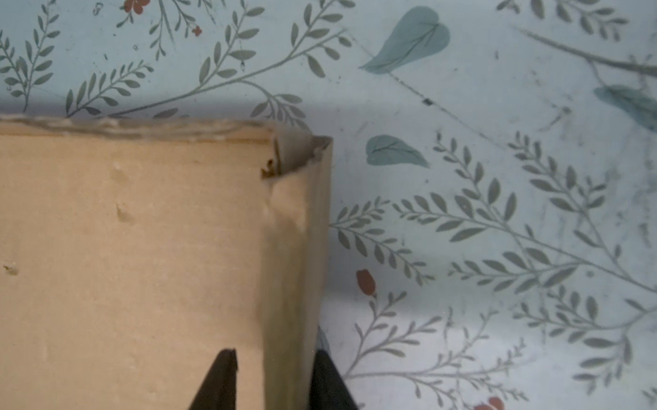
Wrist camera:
distance from camera to the surface at (560,67) in cm? 12.5
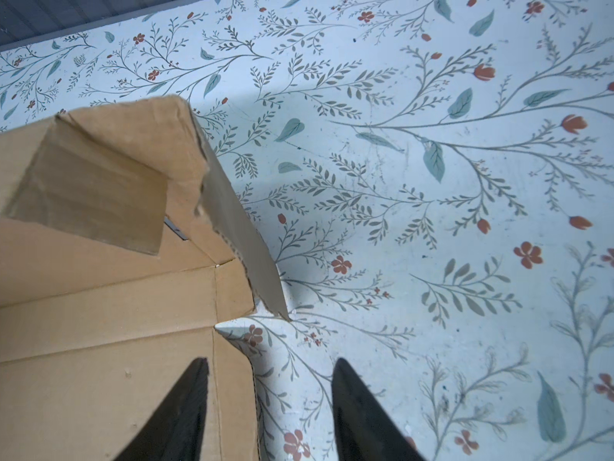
distance from camera to the surface at (182,270) in cm? 22.6
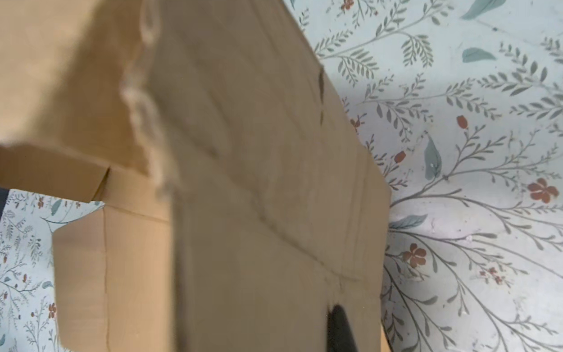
distance from camera to the surface at (492,92) in cm? 19.1
